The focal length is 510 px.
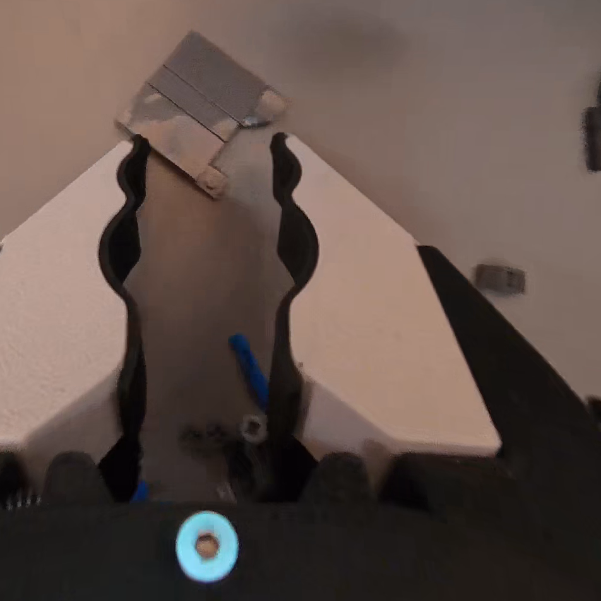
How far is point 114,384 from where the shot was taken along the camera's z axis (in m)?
0.070

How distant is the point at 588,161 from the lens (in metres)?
0.206

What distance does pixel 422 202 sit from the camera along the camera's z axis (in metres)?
0.184

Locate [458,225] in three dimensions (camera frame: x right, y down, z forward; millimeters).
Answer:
(53, -29, 189)

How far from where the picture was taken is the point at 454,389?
0.252ft

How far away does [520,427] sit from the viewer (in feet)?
0.243

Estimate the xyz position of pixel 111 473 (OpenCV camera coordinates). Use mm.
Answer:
(-55, 47, 150)

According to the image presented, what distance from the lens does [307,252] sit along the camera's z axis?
0.322 ft

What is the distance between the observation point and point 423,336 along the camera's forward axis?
0.272ft

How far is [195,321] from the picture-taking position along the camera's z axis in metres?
0.159

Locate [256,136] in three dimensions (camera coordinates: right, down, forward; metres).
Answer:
(-0.015, -0.055, 0.163)

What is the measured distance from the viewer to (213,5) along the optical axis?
15.6cm
